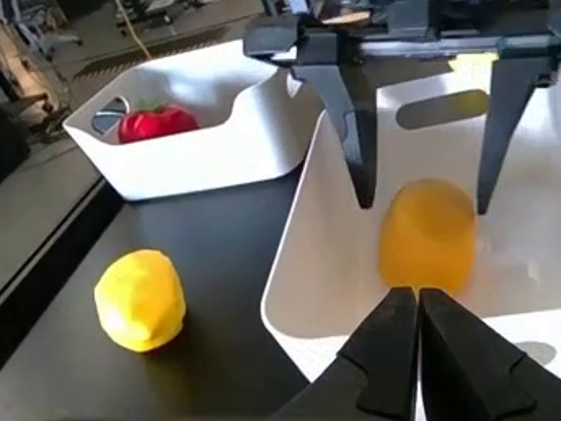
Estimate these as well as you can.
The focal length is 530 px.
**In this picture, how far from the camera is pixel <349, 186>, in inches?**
13.1 inches

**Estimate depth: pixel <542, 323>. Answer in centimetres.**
14.2 centimetres

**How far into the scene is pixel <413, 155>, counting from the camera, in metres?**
0.328 metres

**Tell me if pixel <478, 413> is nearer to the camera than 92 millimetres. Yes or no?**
Yes

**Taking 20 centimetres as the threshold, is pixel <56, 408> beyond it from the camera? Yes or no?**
Yes

